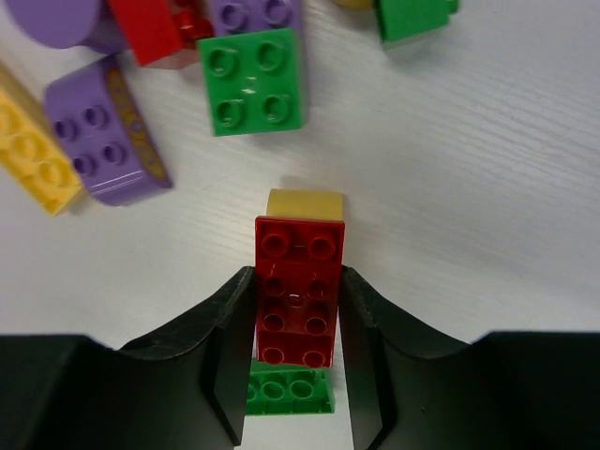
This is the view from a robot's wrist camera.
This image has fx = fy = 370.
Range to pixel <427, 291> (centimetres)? ~17.8 centimetres
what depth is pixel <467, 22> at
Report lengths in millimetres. ~137 millimetres
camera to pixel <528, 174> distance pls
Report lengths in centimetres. ~15.3 centimetres
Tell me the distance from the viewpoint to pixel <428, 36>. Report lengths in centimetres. ~14.0 centimetres
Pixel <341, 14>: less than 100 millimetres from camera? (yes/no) No
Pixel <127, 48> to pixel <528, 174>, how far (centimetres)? ~17.8 centimetres
